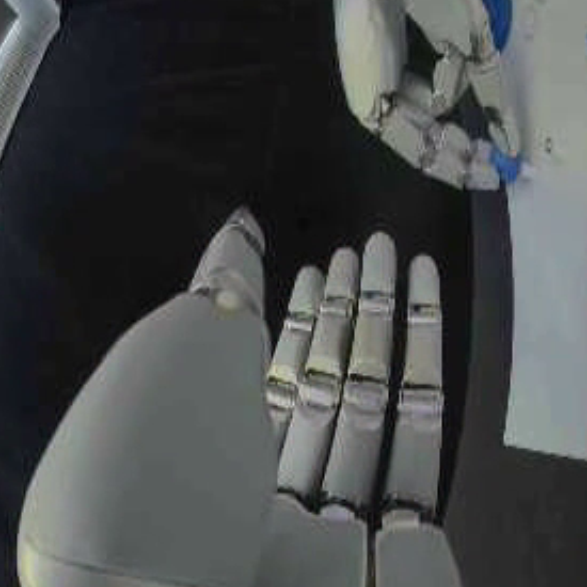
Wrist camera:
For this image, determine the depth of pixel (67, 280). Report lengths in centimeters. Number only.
50.1
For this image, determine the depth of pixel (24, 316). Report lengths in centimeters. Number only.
48.3
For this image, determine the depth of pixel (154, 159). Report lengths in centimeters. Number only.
55.9
